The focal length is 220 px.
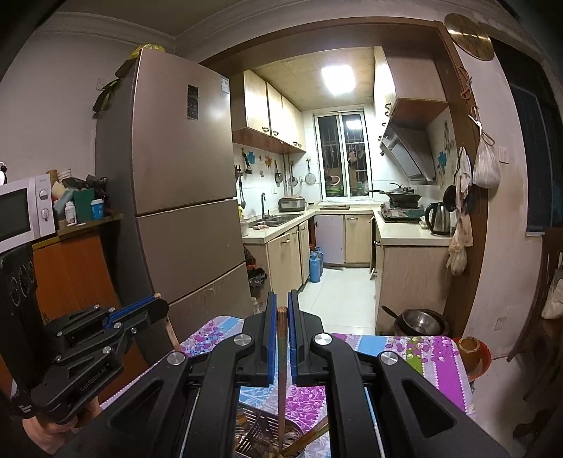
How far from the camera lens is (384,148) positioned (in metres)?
2.500

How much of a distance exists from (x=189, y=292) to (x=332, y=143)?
298.7cm

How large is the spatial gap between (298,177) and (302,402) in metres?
3.124

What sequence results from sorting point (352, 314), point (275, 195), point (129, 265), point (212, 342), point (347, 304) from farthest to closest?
point (275, 195)
point (347, 304)
point (352, 314)
point (129, 265)
point (212, 342)

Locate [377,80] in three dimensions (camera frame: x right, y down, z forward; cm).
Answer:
(93.2, -152.4, 150.9)

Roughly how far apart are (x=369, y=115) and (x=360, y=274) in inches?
89.69

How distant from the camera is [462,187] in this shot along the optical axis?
796 mm

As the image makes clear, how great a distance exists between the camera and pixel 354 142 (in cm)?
288.5

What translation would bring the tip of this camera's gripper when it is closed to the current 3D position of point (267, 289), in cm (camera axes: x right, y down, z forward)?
(-9.7, 33.7, 149.4)

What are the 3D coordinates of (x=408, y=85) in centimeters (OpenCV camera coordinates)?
(79.2, -95.0, 90.3)

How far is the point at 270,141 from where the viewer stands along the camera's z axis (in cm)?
217.6

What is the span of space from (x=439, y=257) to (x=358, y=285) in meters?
1.291

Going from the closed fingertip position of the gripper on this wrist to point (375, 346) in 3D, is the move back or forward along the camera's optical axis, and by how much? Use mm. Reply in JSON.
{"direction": "forward", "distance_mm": 345}

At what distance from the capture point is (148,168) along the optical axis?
62.5 cm

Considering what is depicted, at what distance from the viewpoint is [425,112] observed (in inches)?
43.30

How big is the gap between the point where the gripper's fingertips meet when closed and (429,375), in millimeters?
466

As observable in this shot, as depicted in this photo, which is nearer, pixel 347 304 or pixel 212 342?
pixel 212 342

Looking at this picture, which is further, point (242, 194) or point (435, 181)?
point (242, 194)

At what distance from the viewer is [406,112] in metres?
1.159

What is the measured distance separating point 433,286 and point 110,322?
1.554m

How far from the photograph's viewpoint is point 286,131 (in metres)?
2.327

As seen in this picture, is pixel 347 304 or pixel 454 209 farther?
pixel 347 304

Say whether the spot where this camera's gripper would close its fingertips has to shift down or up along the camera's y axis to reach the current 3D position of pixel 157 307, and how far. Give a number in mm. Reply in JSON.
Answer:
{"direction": "down", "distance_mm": 19}

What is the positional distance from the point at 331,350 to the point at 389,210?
73.84 inches

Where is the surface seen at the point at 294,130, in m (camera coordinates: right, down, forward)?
(0.182, -1.405, 2.542)

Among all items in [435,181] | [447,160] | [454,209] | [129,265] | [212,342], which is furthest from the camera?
[435,181]

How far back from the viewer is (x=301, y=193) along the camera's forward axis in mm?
3241
